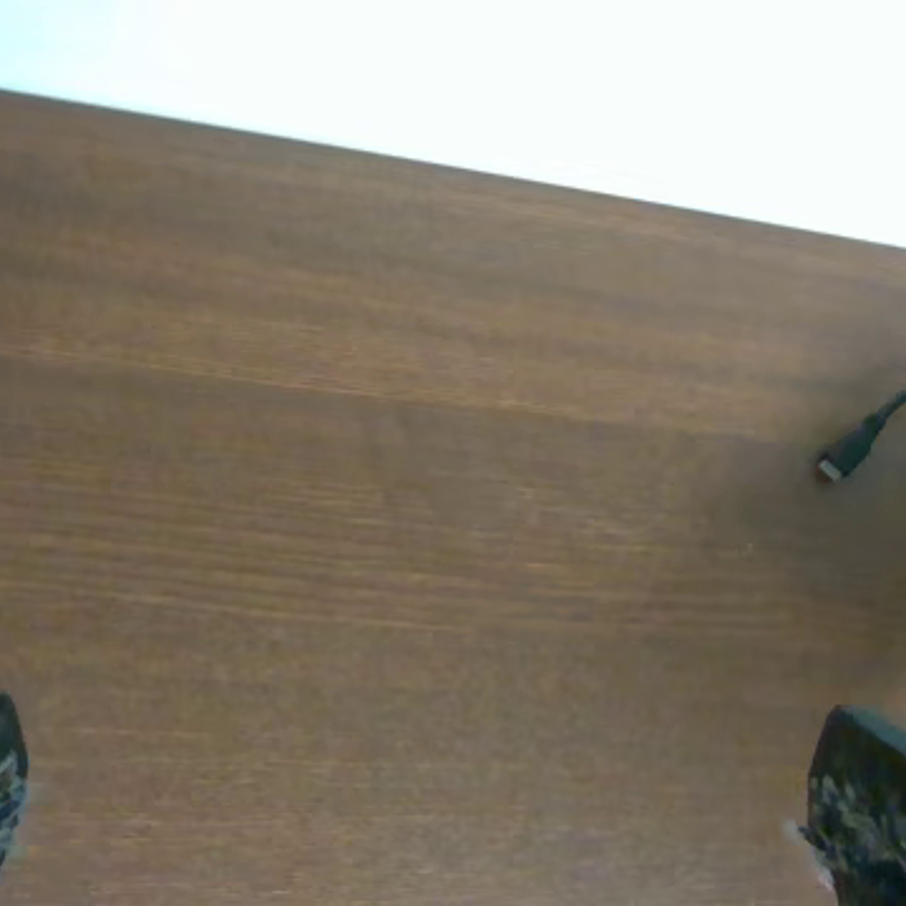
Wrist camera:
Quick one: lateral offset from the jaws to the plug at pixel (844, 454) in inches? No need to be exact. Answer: Right: 8 inches.
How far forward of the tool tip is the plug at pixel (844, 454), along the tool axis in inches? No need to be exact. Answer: About 12 inches.
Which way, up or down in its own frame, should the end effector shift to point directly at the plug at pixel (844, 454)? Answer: Down.
